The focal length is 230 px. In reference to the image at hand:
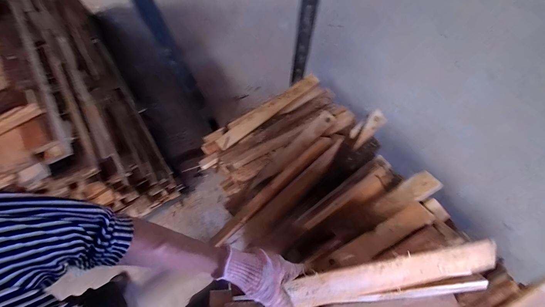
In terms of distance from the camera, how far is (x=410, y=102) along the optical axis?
55.16 inches

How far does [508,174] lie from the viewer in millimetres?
1221

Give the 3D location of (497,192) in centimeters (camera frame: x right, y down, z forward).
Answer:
(115.5, 20.1, 120.4)

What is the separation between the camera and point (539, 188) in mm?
1181

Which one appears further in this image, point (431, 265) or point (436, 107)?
point (436, 107)

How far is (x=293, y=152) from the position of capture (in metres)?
0.811

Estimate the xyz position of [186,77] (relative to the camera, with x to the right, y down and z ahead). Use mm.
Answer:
(-520, -459, 1412)

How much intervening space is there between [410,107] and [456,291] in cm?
116.1

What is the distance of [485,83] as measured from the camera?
129.5 centimetres

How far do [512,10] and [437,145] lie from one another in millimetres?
764

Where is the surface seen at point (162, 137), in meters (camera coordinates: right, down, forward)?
(-0.594, -0.086, 1.263)

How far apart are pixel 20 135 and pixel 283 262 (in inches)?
23.57

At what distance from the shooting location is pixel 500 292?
52.9 cm

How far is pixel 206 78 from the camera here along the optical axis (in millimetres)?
1454

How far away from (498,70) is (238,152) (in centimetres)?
150.7

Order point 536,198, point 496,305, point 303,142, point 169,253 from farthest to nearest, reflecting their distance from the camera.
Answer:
point 536,198, point 303,142, point 496,305, point 169,253

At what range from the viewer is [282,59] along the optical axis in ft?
5.329

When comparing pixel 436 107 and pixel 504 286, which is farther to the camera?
pixel 436 107

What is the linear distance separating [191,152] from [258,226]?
751 mm

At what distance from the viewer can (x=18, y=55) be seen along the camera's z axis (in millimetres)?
535

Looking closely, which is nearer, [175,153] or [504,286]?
[504,286]

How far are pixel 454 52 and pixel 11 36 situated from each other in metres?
1.861

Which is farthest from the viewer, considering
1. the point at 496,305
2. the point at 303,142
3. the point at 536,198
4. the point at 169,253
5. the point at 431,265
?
the point at 536,198
